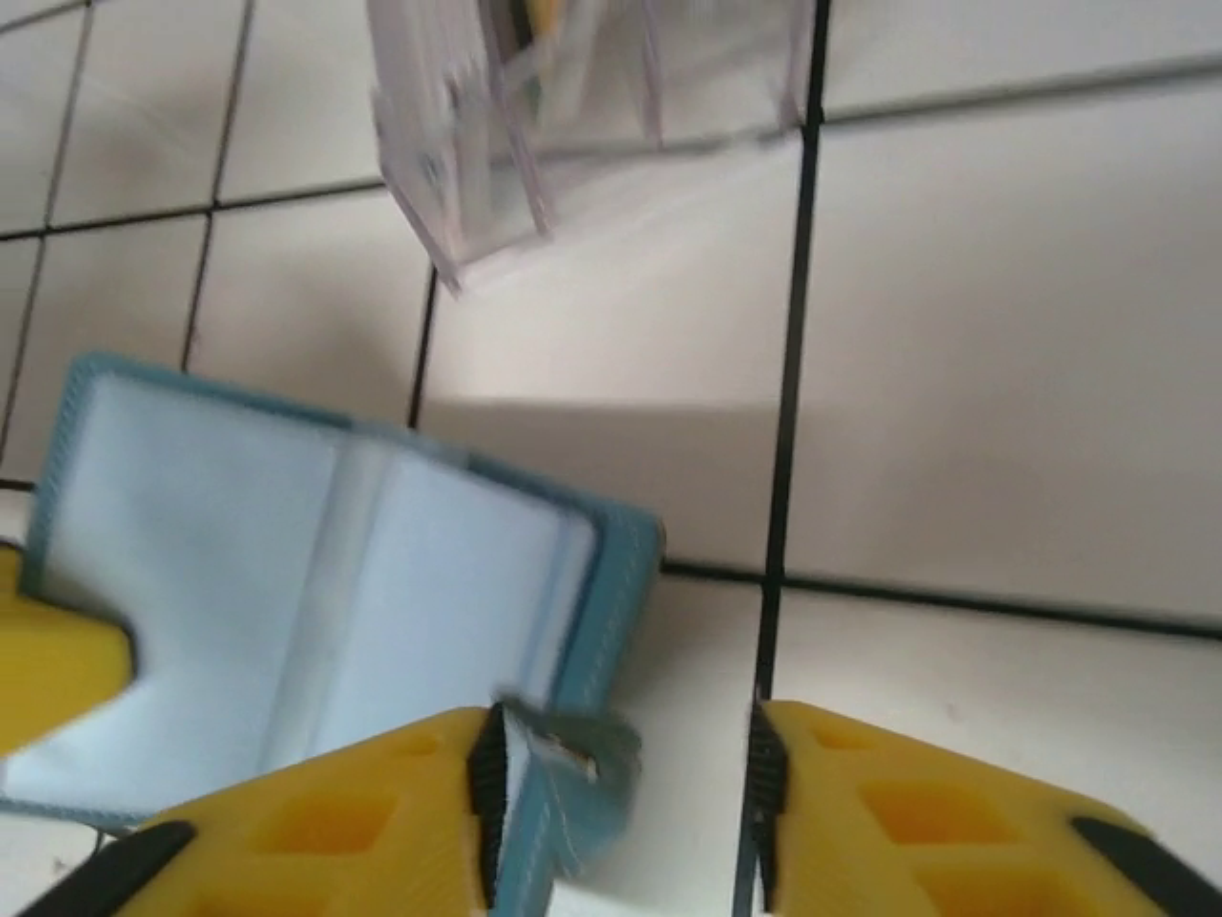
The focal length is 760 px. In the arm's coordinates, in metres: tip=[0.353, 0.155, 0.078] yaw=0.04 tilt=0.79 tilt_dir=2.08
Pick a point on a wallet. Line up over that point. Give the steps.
Wallet: at (325, 581)
Where the gripper would land: (765, 701)
Error right in the picture ≈ -0.085 m
Error up in the picture ≈ 0.025 m
Picture right, in the arm's axes = (cos(yaw), sin(yaw)) = (cos(0.04), sin(0.04)) = (0.999, 0.040)
Picture up, in the arm's axes = (-sin(yaw), cos(yaw)) = (-0.040, 0.999)
Move = error right × picture right + error up × picture up = -0.085 × (0.999, 0.040) + 0.025 × (-0.040, 0.999) = (-0.086, 0.022) m
Target = tip + move = (0.353, 0.155) + (-0.086, 0.022) = (0.267, 0.177) m
Length of the move = √((-0.086)² + 0.022²) = 0.089 m
Lined up to begin with (within 0.02 m)? 0.089 ≥ 0.02, so no
